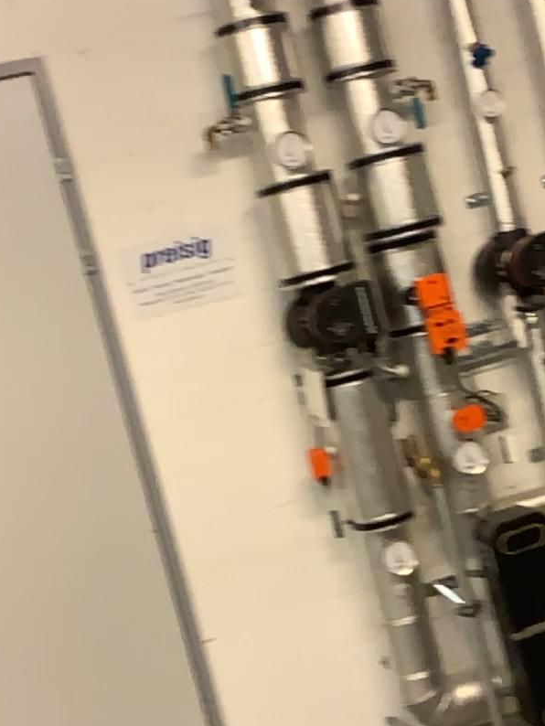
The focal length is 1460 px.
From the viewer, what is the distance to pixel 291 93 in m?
3.95

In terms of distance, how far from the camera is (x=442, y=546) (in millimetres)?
4129

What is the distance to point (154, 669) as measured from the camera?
4.01 metres

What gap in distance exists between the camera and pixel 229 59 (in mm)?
3930

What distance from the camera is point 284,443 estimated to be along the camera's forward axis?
161 inches

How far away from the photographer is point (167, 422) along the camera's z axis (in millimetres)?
4010

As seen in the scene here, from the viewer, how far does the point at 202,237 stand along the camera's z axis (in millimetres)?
4030

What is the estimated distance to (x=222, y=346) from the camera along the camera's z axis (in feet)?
13.3
